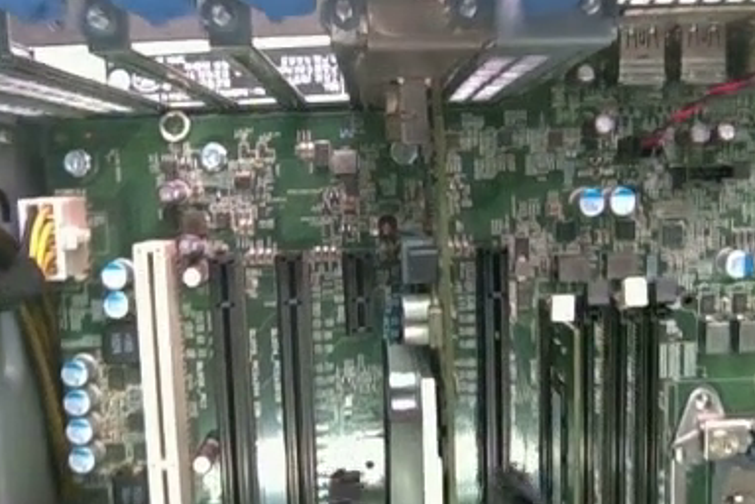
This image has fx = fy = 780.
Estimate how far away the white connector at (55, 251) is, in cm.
21.9
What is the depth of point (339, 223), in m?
0.240
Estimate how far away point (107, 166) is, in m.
0.236
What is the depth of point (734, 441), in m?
0.244
